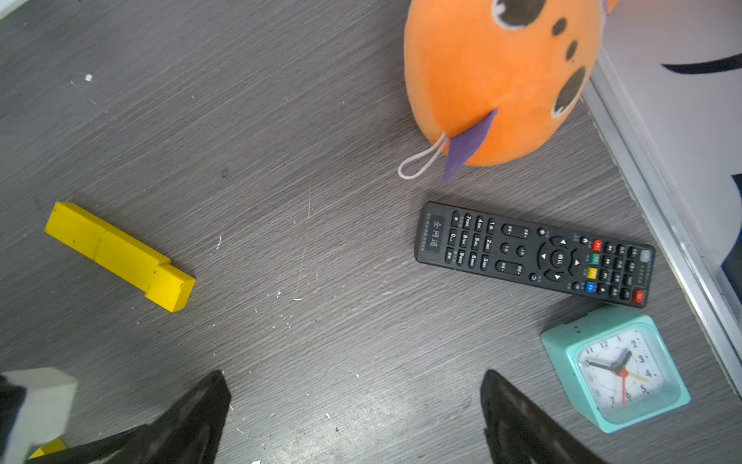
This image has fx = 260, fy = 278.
(1) Please tell me whether the teal clock or the orange plush toy is farther from the camera.
Solution: The teal clock.
(2) Find the true width of the black remote. I need it in cm. Roughly is fine.
Solution: Roughly 4cm.
(3) Determine the length of the black remote. I need it in cm. Roughly is fine.
Solution: Roughly 17cm.
(4) From where this photo was taken, how far away is the black remote in cm? Roughly is fine.
Solution: Roughly 19cm.
